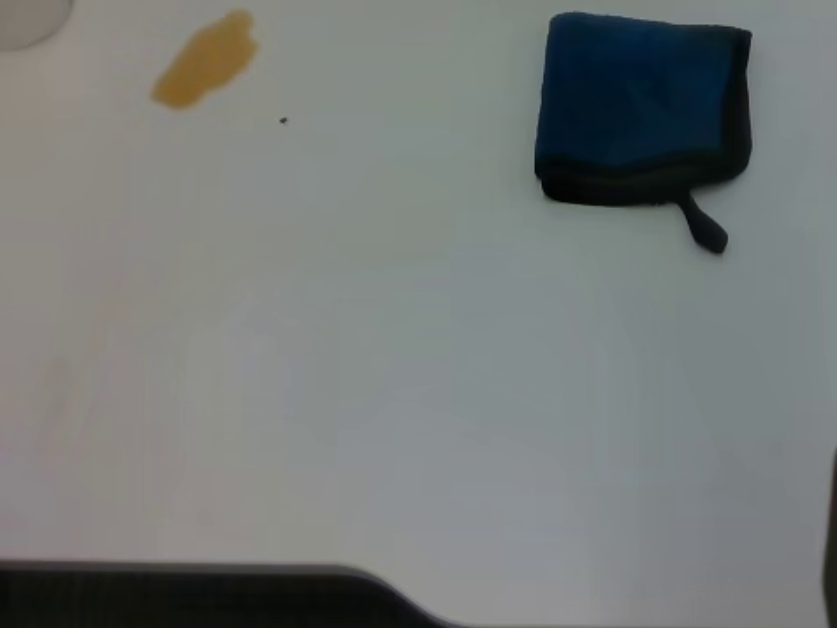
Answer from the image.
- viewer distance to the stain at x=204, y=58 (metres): 0.63
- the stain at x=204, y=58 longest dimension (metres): 0.07
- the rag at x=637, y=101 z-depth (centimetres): 58
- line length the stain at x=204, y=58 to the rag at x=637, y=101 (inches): 10
